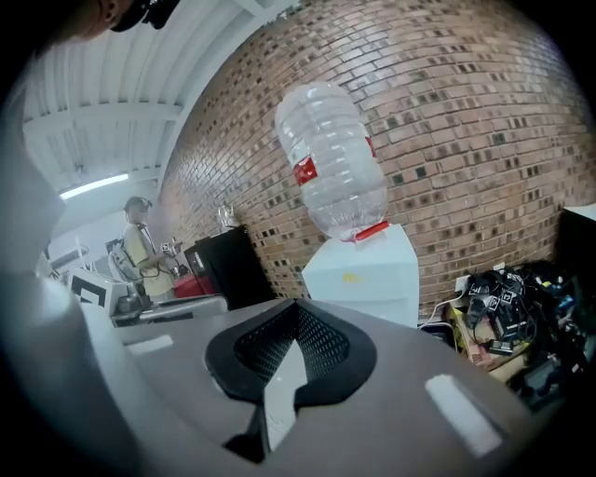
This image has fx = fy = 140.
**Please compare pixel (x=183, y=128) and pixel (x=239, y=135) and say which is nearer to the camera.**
Pixel (x=239, y=135)

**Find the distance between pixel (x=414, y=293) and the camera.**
24.8 cm

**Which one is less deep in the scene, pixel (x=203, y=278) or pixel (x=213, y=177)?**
Pixel (x=203, y=278)

